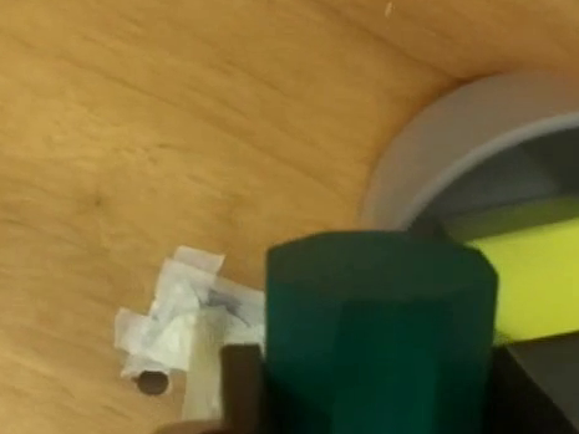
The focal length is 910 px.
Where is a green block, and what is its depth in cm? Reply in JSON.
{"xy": [379, 295], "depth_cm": 14.0}
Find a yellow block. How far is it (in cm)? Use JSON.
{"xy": [546, 239], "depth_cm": 18.8}
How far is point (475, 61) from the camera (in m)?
0.22
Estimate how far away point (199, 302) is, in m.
0.25
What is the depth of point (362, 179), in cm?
23.3
